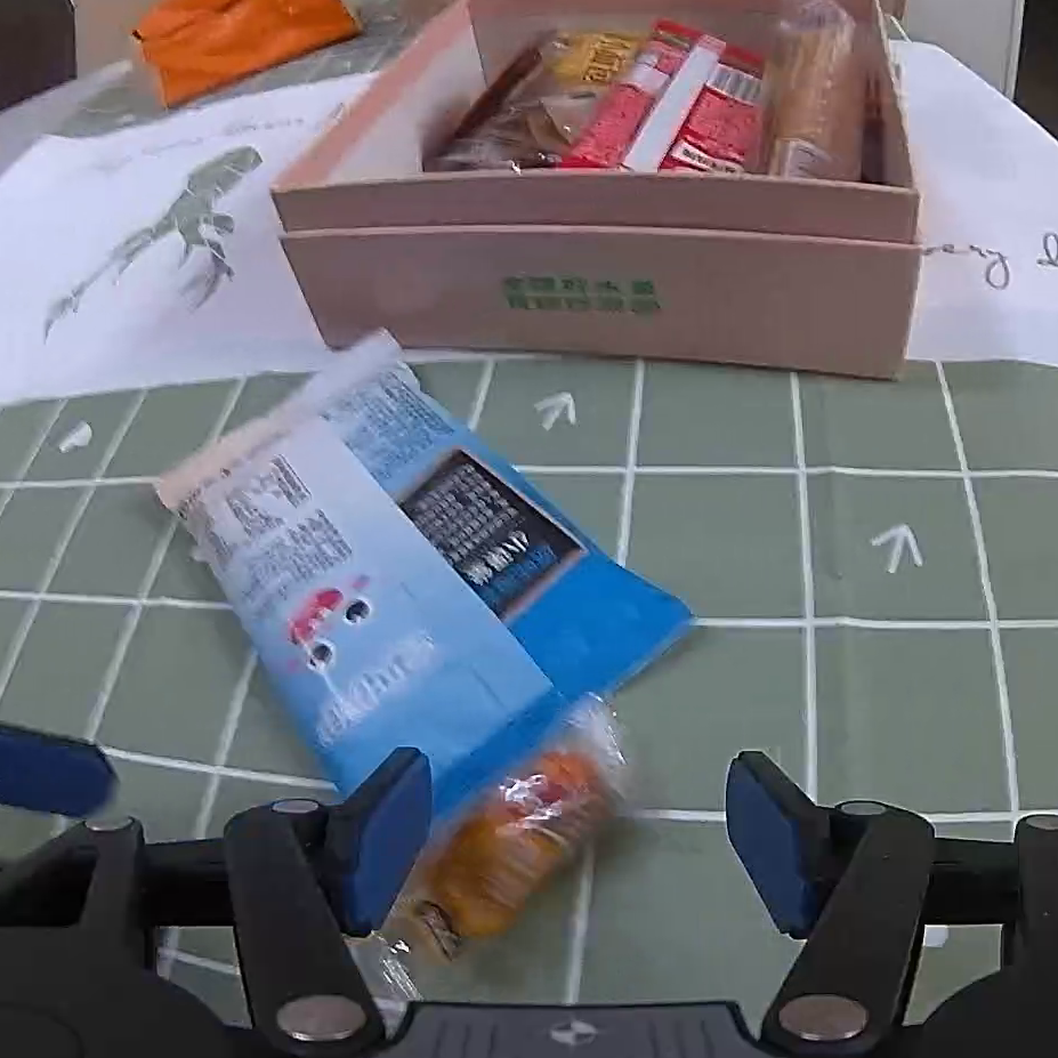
[request] The light blue snack packet is fixed in place; which horizontal direction should the pink box seen at (774,273) be shifted to reach it? Format: JSON
[reply] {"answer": "left"}
[request] Compared with 2 in, is the light blue snack packet narrower? Format: JSON
[reply] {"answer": false}
[request] which direction in depth does the pink box seen at (774,273) travel to get to the orange pouch: farther from the camera or closer to it? Format: JSON
[reply] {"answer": "farther"}
[request] Consider the pink box seen at (774,273). Is the orange pouch to its right or its left in the image? Format: JSON
[reply] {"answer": "left"}
[request] Imagine the robot picked up the light blue snack packet and placed it at the orange pouch. Would it have moved the object closer to the camera or farther from the camera? Format: JSON
[reply] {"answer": "farther"}
[request] Going by the picture alone, is the pink box seen at (774,273) up or down from the orange pouch? One word. Format: JSON
[reply] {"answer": "down"}
[request] Image-space vertical direction needed to move the orange pouch onto the light blue snack packet: up or down? Format: JSON
[reply] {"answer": "down"}
